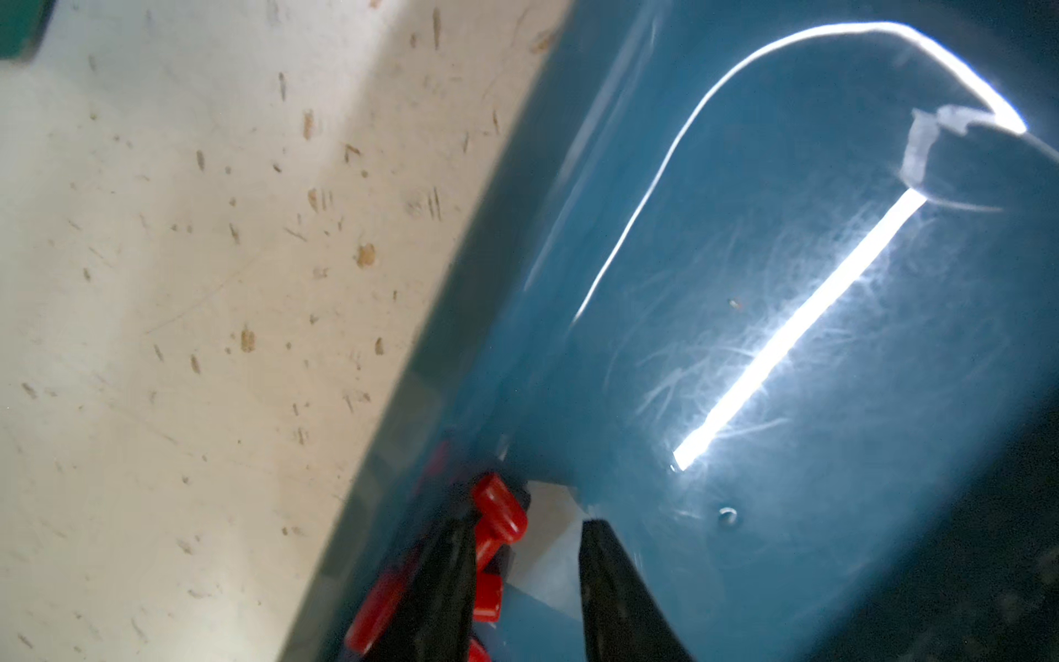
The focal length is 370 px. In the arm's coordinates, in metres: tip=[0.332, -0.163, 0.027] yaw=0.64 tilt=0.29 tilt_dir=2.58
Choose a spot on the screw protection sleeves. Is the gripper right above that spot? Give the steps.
Screw protection sleeves: at (499, 512)
Spot straight below the gripper: (530, 514)
Gap right in the picture ≈ -0.008 m
Gap up in the picture ≈ 0.002 m
Picture right, in the arm's axes = (cos(yaw), sin(yaw)) = (cos(0.64), sin(0.64)) = (0.802, 0.597)
Picture up, in the arm's axes = (-sin(yaw), cos(yaw)) = (-0.597, 0.802)
Move = gap right × picture right + gap up × picture up = -0.008 × (0.802, 0.597) + 0.002 × (-0.597, 0.802) = (-0.008, -0.003) m
New position = tip + move = (0.332, -0.163) + (-0.008, -0.003) = (0.324, -0.166) m
Distance to move = √((-0.008)² + (-0.003)²) = 0.009 m
Lined up (within 0.02 m)? 0.009 < 0.02, so yes
